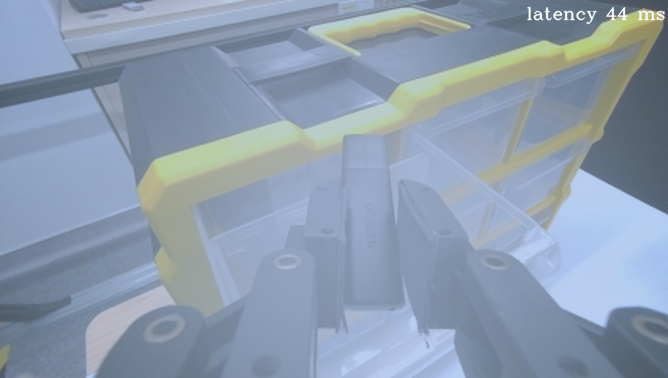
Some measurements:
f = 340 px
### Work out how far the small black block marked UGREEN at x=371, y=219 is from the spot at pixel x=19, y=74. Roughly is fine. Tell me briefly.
Somewhere around 52 in.

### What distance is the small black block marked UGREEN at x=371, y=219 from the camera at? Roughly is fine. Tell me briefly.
Estimated at 4 in.

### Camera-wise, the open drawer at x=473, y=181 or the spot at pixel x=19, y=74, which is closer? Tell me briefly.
The open drawer at x=473, y=181, it seems.

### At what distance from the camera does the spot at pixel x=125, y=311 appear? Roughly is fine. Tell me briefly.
18 in.

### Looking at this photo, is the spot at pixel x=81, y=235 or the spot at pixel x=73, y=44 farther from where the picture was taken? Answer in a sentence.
The spot at pixel x=81, y=235 is more distant.

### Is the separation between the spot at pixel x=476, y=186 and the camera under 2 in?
nope

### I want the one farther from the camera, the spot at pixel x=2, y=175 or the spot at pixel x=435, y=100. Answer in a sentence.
The spot at pixel x=2, y=175 is the farther one.

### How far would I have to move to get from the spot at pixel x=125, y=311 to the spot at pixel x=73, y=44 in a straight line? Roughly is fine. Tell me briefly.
Close to 37 in.

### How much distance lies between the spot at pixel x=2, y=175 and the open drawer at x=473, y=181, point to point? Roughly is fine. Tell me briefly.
59 in or so.

